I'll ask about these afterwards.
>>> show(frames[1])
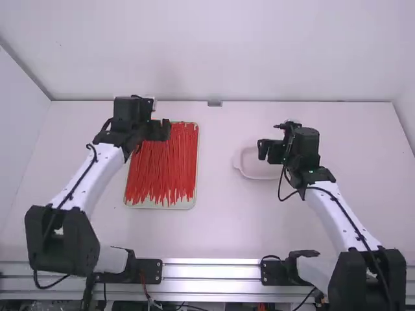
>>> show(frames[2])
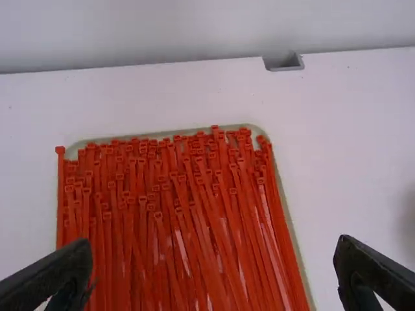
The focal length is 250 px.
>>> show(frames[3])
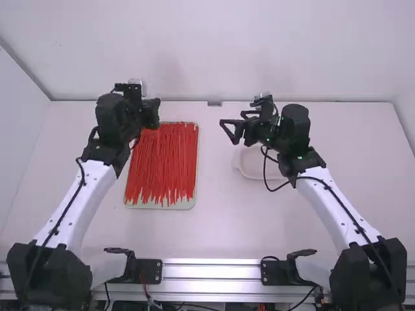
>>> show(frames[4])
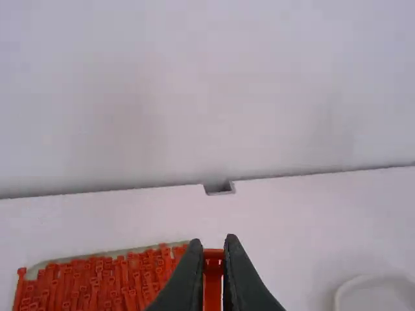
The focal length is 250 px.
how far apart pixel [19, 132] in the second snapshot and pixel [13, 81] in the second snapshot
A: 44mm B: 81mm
B
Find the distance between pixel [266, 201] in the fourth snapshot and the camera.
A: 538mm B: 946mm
A
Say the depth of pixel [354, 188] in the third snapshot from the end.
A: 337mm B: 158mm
A
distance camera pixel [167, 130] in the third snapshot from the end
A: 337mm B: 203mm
A
